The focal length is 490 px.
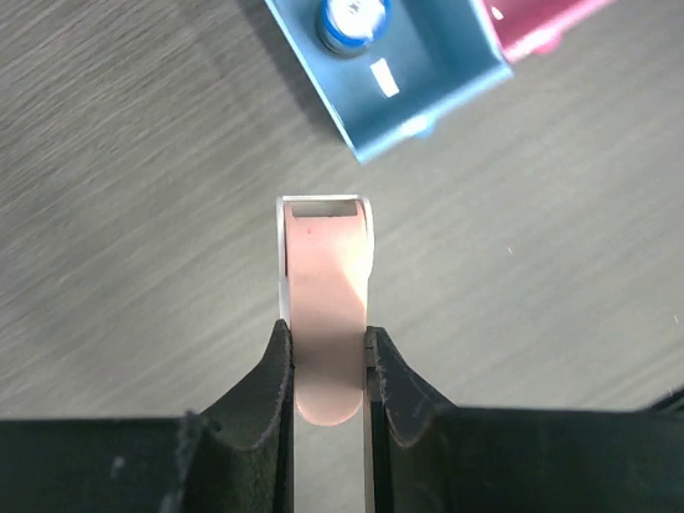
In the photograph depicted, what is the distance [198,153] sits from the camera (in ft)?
0.899

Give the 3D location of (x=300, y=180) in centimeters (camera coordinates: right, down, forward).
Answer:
(-2.4, -4.4, 28.5)

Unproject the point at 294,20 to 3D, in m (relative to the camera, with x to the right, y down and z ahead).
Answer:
(-0.025, -0.124, 0.258)

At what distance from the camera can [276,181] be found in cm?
28.4

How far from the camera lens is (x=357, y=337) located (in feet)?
0.445

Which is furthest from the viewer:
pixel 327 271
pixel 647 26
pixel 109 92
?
pixel 647 26

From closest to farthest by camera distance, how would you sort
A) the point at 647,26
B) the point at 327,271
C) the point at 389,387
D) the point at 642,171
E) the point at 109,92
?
1. the point at 389,387
2. the point at 327,271
3. the point at 109,92
4. the point at 647,26
5. the point at 642,171

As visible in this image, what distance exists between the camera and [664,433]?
0.034m

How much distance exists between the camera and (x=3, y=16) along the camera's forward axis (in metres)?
0.245

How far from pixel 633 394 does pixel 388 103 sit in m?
0.285

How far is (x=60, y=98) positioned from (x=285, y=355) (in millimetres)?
224

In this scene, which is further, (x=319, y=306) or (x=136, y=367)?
(x=136, y=367)

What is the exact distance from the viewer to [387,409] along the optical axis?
0.089 metres

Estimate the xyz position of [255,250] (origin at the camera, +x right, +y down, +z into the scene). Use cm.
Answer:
(-5.2, -0.3, 29.4)

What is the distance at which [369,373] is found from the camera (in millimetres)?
129

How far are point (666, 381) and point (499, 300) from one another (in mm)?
158

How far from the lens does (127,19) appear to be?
252mm

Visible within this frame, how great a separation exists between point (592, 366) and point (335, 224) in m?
0.297

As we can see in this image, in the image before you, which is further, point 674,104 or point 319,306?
point 674,104

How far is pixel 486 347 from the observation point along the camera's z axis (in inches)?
13.06

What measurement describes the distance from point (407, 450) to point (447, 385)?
0.931 feet

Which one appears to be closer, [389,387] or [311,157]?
[389,387]

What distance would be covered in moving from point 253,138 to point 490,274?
17.1 cm
